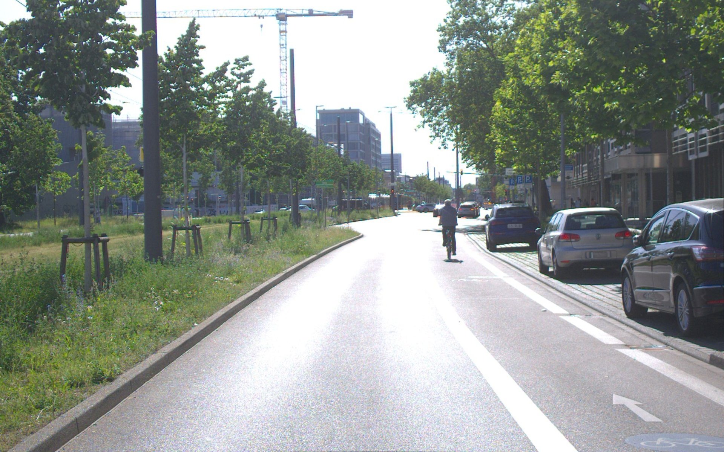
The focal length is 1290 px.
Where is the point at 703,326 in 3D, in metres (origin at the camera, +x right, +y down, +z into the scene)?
(4.10, 1.24, 15.37)

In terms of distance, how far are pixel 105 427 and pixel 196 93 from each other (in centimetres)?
2116

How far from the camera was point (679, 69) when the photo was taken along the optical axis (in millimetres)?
28029

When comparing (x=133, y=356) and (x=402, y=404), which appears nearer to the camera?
(x=402, y=404)

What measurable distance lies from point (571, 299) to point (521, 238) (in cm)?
2315

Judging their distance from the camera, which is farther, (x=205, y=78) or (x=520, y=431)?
(x=205, y=78)

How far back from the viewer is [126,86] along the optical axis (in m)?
19.7

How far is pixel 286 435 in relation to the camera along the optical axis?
878cm

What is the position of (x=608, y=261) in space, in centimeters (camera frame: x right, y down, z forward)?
(524, 85, 2719)

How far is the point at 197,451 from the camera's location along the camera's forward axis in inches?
318

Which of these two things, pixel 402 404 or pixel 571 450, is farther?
pixel 402 404

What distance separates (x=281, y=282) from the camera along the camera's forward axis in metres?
24.4

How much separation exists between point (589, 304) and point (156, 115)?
13.2 meters

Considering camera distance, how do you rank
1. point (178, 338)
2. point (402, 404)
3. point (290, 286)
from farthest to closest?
1. point (290, 286)
2. point (178, 338)
3. point (402, 404)

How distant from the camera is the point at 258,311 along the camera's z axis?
18.9 meters

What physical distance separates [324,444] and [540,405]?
2470mm

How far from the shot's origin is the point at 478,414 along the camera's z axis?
386 inches

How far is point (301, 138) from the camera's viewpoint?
5065 cm

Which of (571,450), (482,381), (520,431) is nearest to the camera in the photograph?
(571,450)

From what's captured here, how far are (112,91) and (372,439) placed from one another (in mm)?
11994

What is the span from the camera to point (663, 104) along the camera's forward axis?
28.0 m

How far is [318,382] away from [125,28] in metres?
8.87

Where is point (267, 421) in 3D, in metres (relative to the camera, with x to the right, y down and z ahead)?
(-0.67, 1.44, 9.37)
